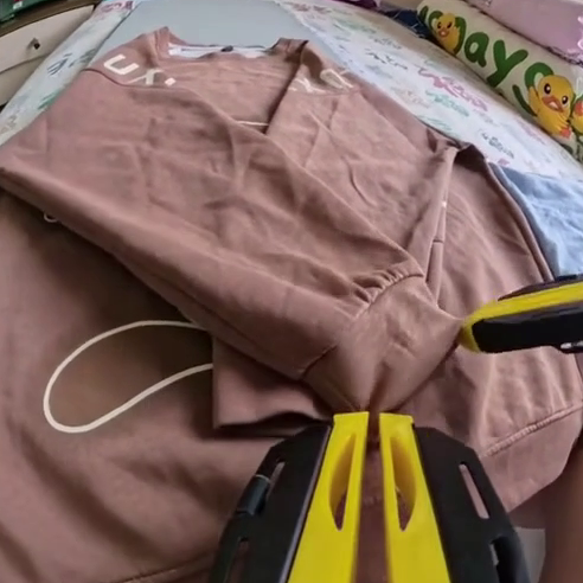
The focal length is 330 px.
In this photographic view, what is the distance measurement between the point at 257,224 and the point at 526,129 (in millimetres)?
975

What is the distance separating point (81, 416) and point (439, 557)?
16.7cm

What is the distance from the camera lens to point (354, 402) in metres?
0.16

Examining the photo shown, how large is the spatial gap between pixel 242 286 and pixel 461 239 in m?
0.23

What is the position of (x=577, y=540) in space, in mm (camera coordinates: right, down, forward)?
(243, 197, 153)

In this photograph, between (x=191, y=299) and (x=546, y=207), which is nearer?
(x=191, y=299)

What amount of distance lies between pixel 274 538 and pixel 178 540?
83 millimetres

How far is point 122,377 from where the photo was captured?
0.16 metres

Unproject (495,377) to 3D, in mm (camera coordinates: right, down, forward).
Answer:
(151, 56, 210)

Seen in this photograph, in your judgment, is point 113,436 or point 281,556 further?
point 113,436

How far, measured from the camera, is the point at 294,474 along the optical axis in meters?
0.08

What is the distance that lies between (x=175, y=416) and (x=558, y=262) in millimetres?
404

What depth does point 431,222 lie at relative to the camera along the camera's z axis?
0.887 ft

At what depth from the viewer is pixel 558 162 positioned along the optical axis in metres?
0.72

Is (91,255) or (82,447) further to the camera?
(91,255)

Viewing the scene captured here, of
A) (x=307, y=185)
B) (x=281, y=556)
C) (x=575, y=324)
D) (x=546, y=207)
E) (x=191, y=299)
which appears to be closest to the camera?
(x=281, y=556)

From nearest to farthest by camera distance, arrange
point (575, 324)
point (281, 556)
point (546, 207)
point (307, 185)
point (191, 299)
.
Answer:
point (281, 556)
point (575, 324)
point (191, 299)
point (307, 185)
point (546, 207)

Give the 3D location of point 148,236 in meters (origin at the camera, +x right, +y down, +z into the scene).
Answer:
(-0.081, -0.035, 0.191)

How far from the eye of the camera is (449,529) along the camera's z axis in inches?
2.22

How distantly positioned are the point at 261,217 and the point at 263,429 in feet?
0.46

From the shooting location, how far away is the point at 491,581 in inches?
1.58

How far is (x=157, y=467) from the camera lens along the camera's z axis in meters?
0.13

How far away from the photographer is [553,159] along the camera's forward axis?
71.8 centimetres
